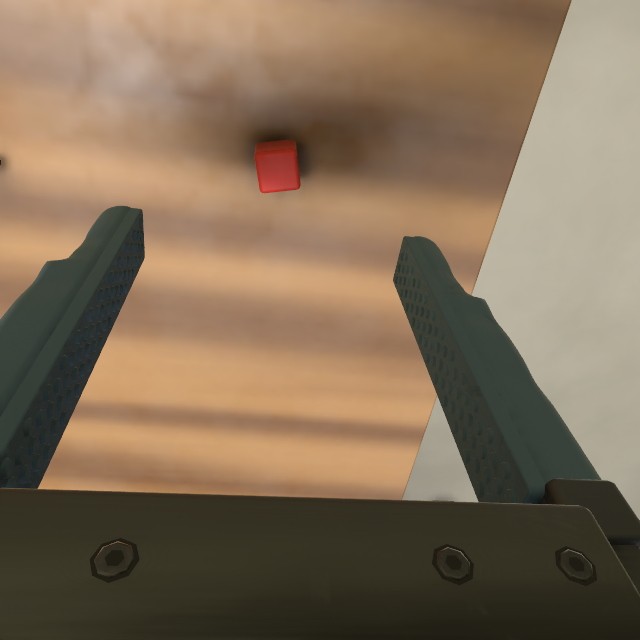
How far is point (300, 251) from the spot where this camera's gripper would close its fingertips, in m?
0.11

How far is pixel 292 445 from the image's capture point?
355 millimetres

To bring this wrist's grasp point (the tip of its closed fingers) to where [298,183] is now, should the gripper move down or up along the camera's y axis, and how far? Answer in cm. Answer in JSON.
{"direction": "up", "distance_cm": 3.9}

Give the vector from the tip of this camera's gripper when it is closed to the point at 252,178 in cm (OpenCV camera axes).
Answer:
(-1.9, -4.5, 8.6)

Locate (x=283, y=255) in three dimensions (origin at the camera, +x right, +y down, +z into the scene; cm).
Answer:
(-1.9, -3.4, 27.6)

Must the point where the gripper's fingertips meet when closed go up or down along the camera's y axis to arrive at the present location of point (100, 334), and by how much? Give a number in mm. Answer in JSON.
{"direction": "down", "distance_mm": 27}

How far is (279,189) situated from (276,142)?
0.073ft

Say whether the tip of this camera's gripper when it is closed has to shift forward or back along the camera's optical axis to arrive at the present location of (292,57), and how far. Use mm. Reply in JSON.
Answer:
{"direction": "forward", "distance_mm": 58}

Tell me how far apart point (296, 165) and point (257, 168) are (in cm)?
1.7

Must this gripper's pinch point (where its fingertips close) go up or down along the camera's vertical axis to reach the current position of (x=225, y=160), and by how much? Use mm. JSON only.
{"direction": "up", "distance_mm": 52}

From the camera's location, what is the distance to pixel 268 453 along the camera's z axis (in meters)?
0.36

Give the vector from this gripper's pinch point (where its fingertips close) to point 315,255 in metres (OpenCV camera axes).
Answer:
(0.012, -0.011, 0.111)

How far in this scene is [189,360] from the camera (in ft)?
1.02

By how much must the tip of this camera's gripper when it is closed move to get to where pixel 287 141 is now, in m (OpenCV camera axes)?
(-0.001, -0.059, 0.073)

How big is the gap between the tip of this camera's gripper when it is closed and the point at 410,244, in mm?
43

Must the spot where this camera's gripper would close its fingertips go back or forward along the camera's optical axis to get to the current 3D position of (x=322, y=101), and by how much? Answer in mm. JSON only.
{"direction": "forward", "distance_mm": 69}

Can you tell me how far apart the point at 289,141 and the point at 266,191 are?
26mm

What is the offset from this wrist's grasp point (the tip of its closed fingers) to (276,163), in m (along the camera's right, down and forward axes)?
(-0.005, -0.046, 0.064)

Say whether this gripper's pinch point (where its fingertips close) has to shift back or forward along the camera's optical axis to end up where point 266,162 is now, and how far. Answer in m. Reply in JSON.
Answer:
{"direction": "forward", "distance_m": 0.064}

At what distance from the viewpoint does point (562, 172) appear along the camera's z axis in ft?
3.46
